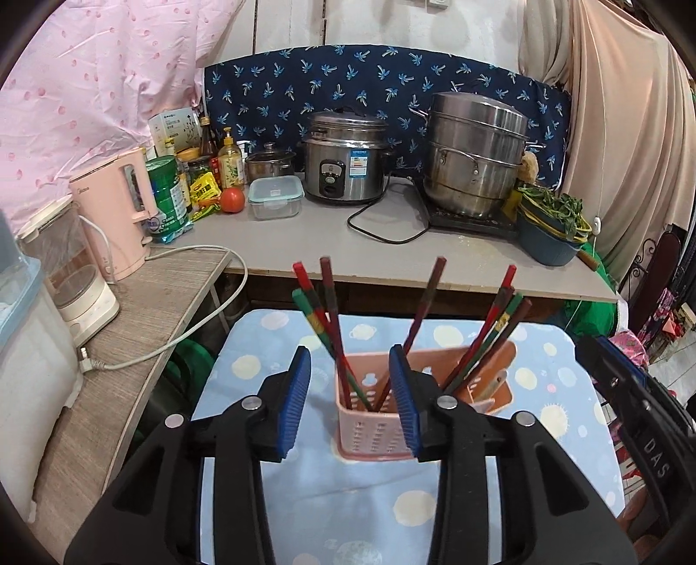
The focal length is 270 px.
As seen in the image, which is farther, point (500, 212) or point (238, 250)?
point (500, 212)

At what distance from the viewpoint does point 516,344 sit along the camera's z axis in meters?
0.412

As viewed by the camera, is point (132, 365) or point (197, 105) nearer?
point (132, 365)

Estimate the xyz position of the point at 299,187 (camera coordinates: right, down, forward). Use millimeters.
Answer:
(-134, -257, 688)

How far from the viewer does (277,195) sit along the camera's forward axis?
642mm

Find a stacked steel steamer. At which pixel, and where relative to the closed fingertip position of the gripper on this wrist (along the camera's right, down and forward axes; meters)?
(474, 152), offset (0.300, -0.343, 0.403)

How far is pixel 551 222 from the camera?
50.6 centimetres

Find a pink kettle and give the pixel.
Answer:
[118, 209]

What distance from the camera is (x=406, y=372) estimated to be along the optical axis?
0.095m

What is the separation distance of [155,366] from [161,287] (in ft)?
0.593

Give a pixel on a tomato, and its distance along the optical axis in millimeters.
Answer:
[232,200], 675 millimeters

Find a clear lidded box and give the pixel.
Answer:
(275, 198)

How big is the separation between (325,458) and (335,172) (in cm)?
63.9

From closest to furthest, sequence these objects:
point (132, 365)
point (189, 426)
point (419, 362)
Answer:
1. point (189, 426)
2. point (419, 362)
3. point (132, 365)

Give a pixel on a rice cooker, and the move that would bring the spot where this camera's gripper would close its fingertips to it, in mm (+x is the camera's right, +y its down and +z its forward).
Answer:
(344, 161), offset (-12, -350, 520)

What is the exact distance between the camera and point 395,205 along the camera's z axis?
0.782 m

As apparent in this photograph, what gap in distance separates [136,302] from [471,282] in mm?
650

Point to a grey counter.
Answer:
(406, 259)

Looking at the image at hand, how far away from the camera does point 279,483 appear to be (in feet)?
0.792

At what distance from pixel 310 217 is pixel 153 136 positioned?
0.648 meters

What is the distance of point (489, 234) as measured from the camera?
26.11 inches

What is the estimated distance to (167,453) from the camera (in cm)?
4.9

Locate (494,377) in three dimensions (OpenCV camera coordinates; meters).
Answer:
(0.163, 0.107, 0.254)
